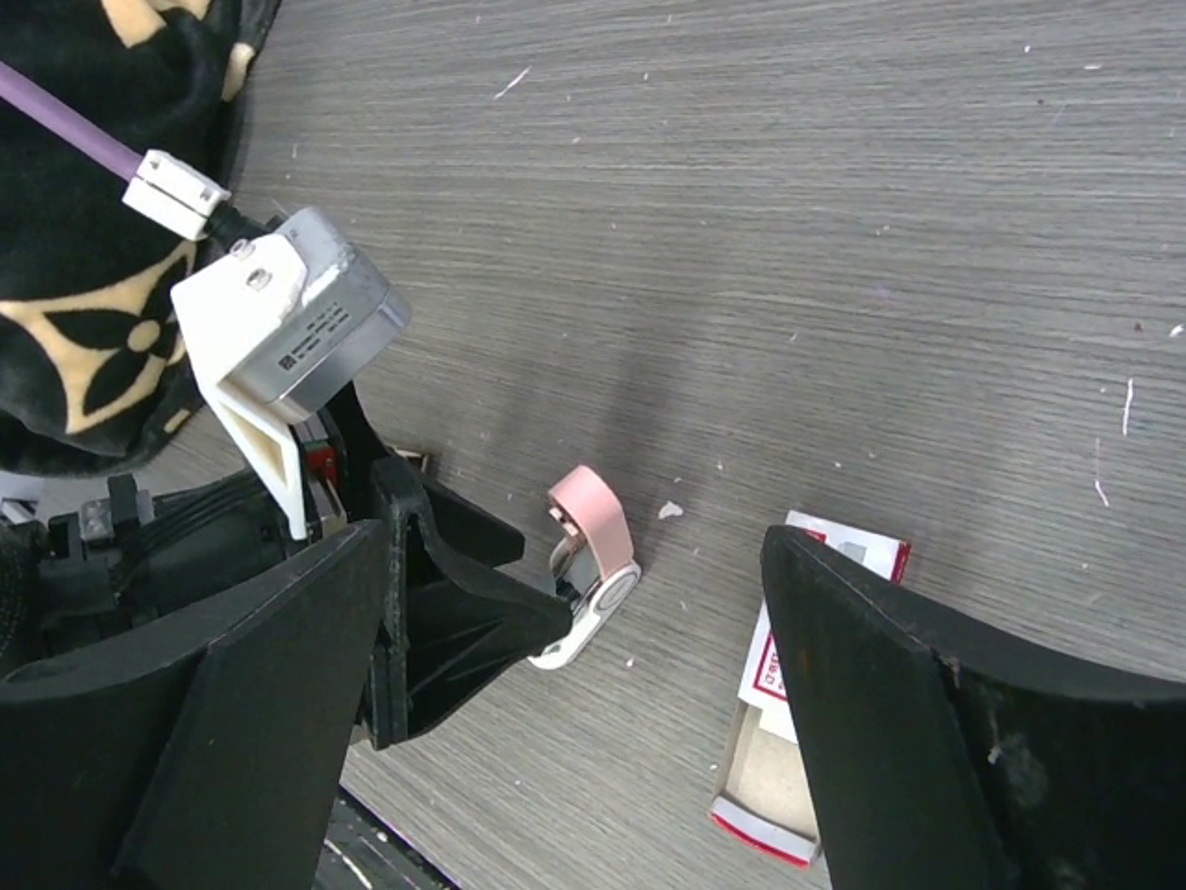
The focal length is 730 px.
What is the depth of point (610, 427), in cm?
31.3
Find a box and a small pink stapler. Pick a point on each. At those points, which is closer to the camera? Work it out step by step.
Box: pixel (764, 807), depth ≈ 25.3 cm
Small pink stapler: pixel (595, 570), depth ≈ 28.2 cm
Compare the depths: 25.3 < 28.2
Closer: box
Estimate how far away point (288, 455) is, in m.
0.176
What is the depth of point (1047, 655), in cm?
8.1
